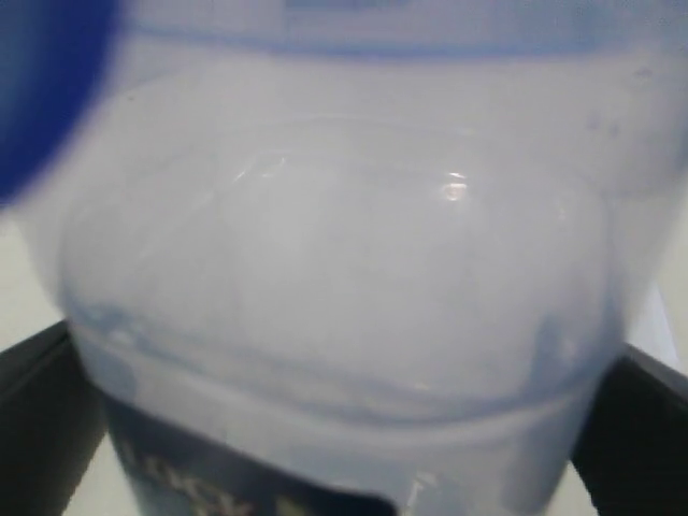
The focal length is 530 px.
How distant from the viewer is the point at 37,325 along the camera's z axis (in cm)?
25.3
